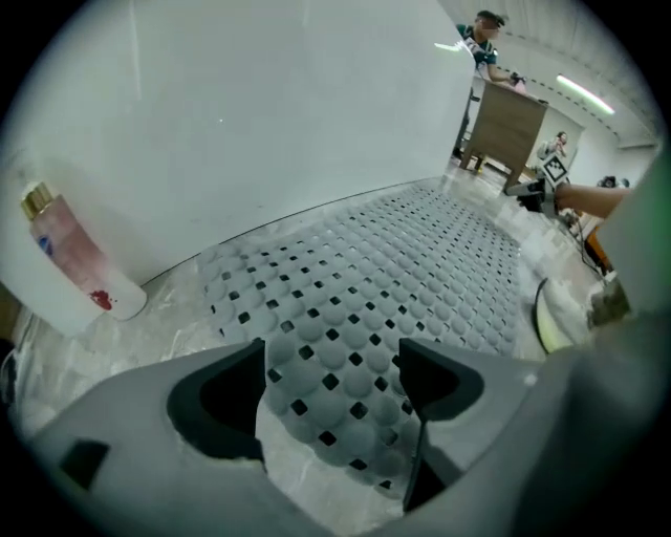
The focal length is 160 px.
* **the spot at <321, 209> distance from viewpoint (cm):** 30
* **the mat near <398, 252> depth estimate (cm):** 24
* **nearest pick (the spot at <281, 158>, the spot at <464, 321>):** spot at <464, 321>
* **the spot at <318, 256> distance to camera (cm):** 22
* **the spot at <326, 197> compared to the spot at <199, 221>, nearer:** spot at <199, 221>
